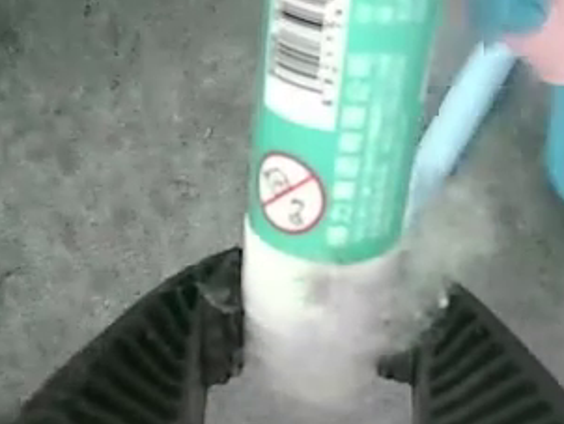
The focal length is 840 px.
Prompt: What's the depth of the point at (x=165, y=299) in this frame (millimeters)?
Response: about 117 mm

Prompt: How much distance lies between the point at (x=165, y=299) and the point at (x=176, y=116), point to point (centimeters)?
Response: about 11.9 cm

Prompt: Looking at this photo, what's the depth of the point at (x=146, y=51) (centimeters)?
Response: about 22.4 cm

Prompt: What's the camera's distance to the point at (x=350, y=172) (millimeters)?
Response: about 103 mm

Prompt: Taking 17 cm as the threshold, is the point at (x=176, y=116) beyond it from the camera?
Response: yep

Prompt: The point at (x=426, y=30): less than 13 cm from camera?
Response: yep

